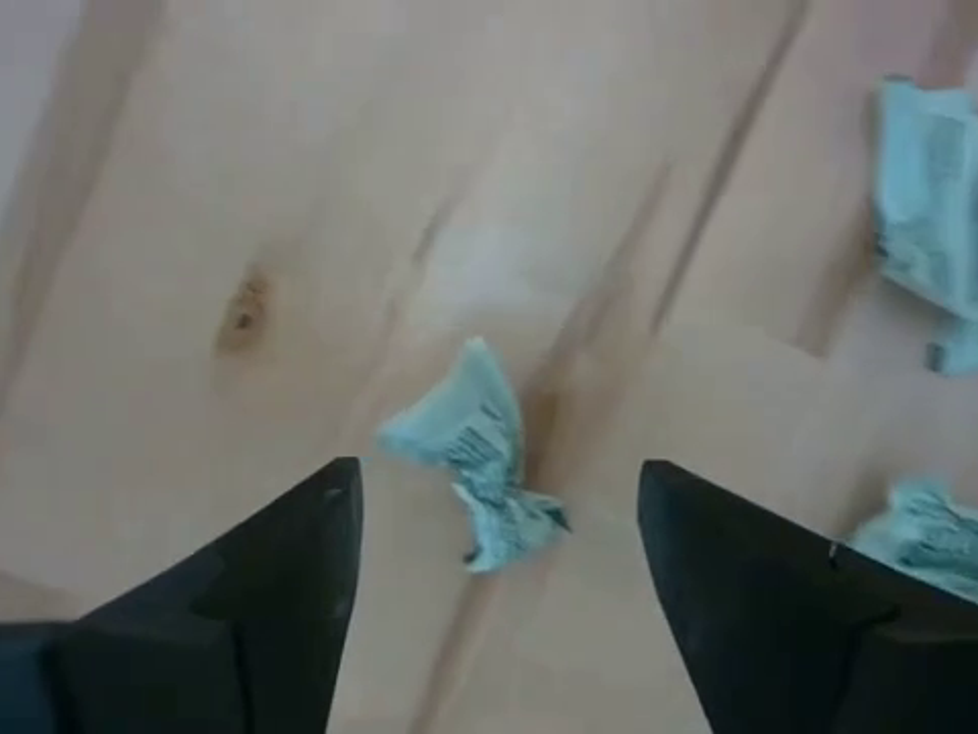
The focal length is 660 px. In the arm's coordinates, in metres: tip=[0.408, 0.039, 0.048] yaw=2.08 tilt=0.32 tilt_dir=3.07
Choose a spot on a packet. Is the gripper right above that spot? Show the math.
Packet: pixel (479, 453)
Spot straight below the gripper: (464, 448)
Gap right in the image ≈ 0.004 m
Gap up in the image ≈ -0.001 m
Image right, in the arm's axes = (cos(yaw), sin(yaw)) = (cos(2.08), sin(2.08)) = (-0.487, 0.873)
Image up, in the arm's axes = (-sin(yaw), cos(yaw)) = (-0.873, -0.487)
Move = gap right * image right + gap up * image up = 0.004 * (-0.487, 0.873) + (-0.001) * (-0.873, -0.487) = (-0.001, 0.004) m
Target = tip + move = (0.408, 0.039) + (-0.001, 0.004) = (0.407, 0.043) m
Length of the move = sqrt((-0.001)^2 + 0.004^2) = 0.004 m
Lined up (within 0.02 m)? 0.004 < 0.02, so yes
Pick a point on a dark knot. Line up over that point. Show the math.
Dark knot: pixel (245, 312)
Spot straight below the gripper: (464, 448)
Gap right in the image ≈ -0.044 m
Gap up in the image ≈ 0.029 m
Image right, in the arm's axes = (cos(yaw), sin(yaw)) = (cos(2.08), sin(2.08)) = (-0.487, 0.873)
Image up, in the arm's axes = (-sin(yaw), cos(yaw)) = (-0.873, -0.487)
Move = gap right * image right + gap up * image up = -0.044 * (-0.487, 0.873) + 0.029 * (-0.873, -0.487) = (-0.004, -0.053) m
Target = tip + move = (0.408, 0.039) + (-0.004, -0.053) = (0.404, -0.014) m
Length of the move = sqrt((-0.004)^2 + (-0.053)^2) = 0.053 m
Already lined up (within 0.02 m)? 0.053 >= 0.02, so no
